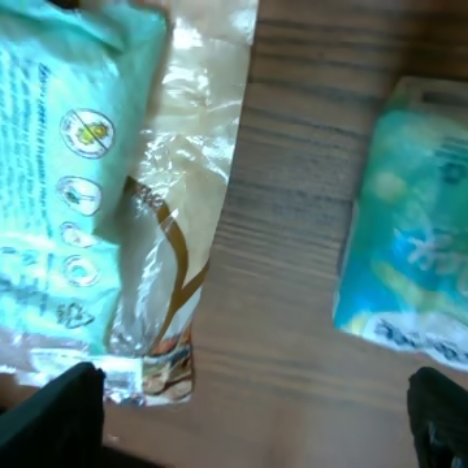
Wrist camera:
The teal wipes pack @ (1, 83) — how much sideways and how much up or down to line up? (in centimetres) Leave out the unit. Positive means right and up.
-6.1, +6.2
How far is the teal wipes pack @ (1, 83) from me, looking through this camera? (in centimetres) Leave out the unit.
9.7
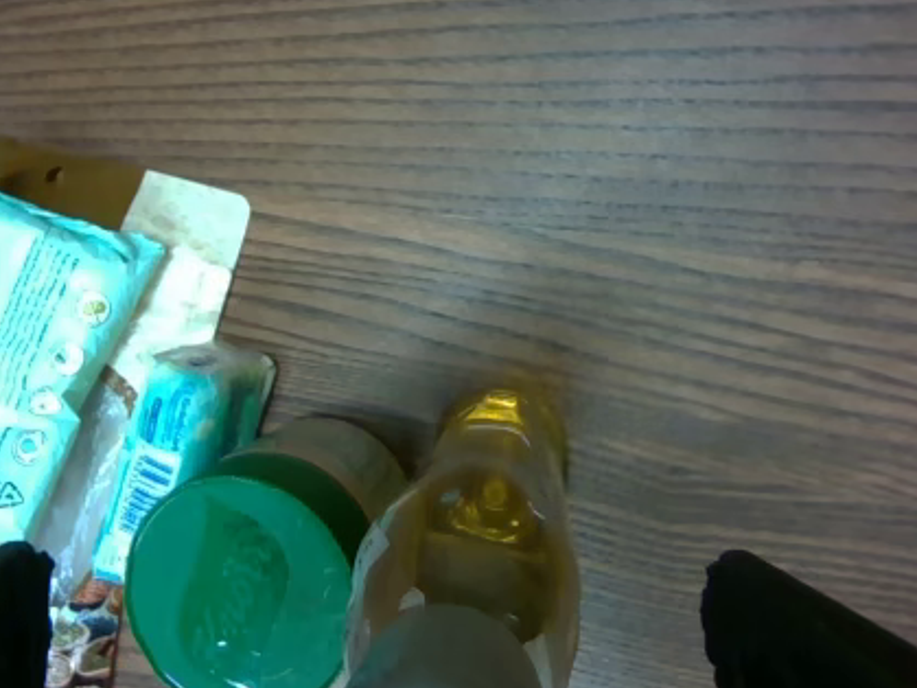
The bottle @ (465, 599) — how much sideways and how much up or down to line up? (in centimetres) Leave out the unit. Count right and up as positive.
+1.1, -1.4
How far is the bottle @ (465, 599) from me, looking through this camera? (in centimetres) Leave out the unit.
11.1
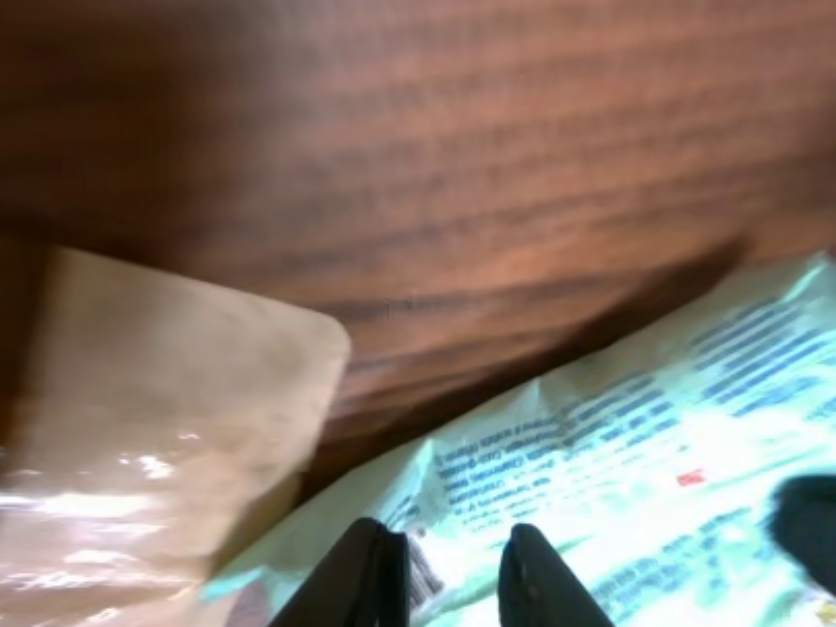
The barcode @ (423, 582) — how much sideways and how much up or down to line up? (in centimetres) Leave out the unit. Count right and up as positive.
-0.3, -2.0
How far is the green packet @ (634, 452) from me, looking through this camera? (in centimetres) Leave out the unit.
11.6
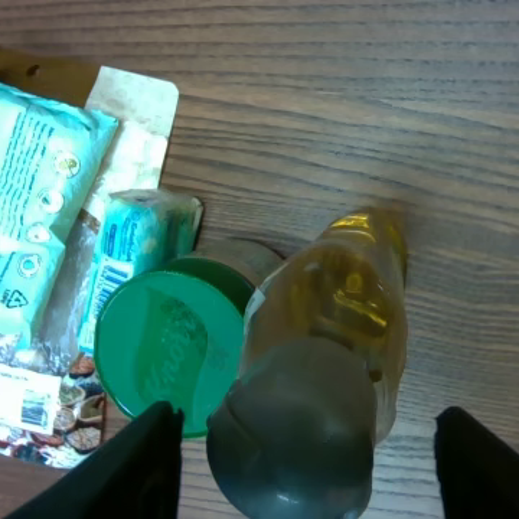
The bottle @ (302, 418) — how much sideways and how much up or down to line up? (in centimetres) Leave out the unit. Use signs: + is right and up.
-0.3, +1.3
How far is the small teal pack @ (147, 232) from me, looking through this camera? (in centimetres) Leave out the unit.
20.2
